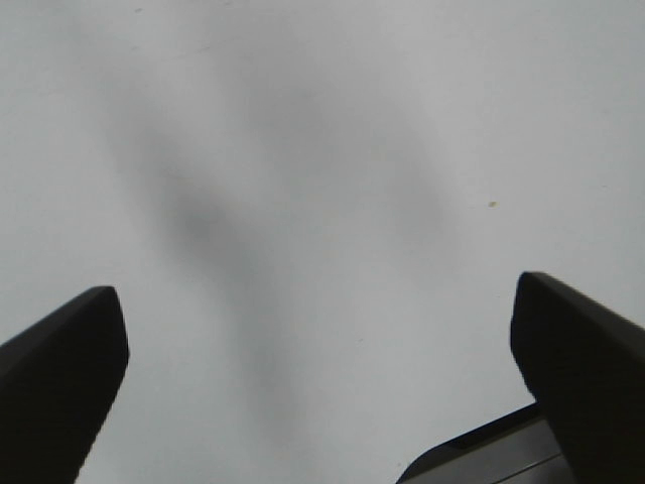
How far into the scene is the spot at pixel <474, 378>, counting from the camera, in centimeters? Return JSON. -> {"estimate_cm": 31.2}
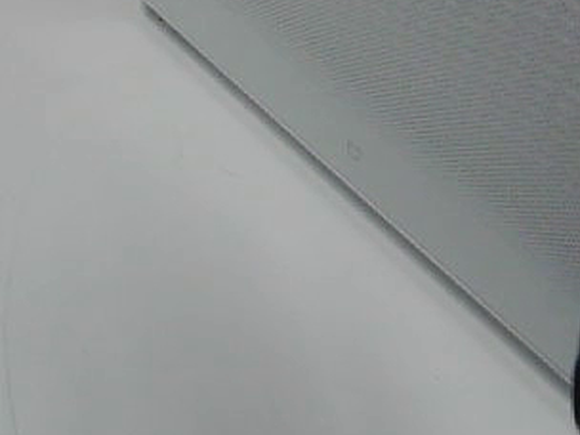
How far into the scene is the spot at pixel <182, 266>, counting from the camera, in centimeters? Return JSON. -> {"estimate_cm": 44.7}
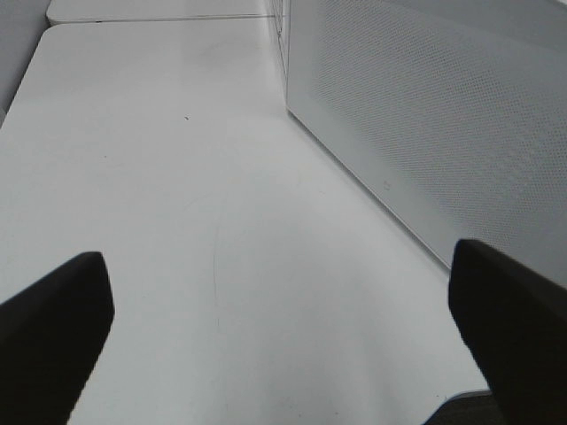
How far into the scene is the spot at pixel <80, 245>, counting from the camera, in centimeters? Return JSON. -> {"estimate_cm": 42.1}
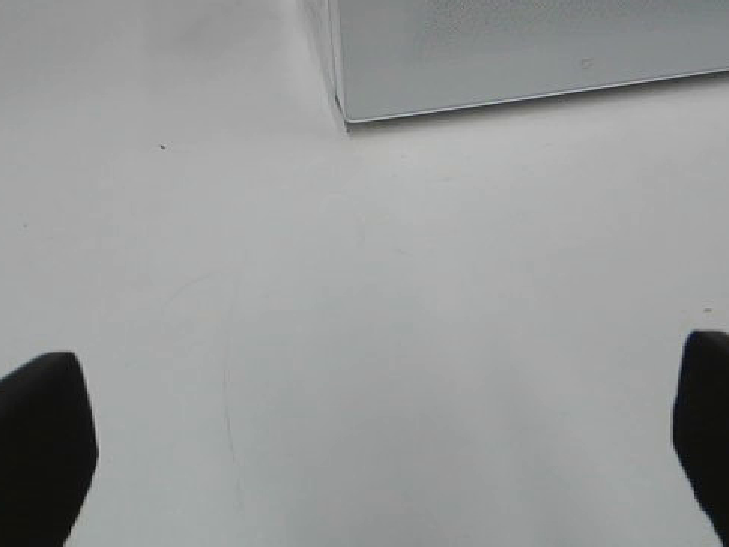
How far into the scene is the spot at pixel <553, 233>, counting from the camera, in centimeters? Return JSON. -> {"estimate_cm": 49.0}
